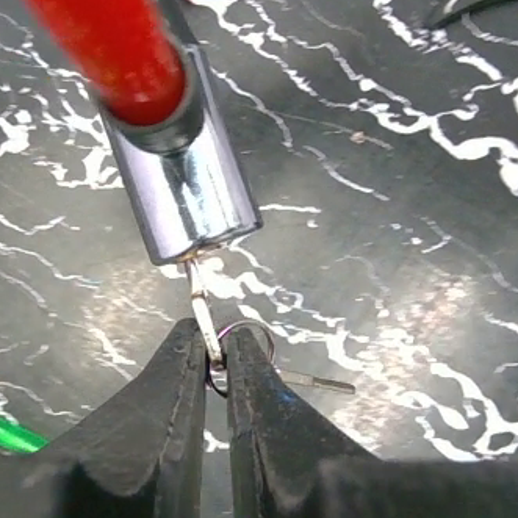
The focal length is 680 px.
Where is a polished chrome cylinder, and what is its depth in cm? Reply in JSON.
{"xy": [185, 182], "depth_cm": 12.6}
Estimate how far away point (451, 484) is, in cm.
3.3
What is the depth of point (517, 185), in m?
0.38
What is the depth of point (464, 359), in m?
0.36
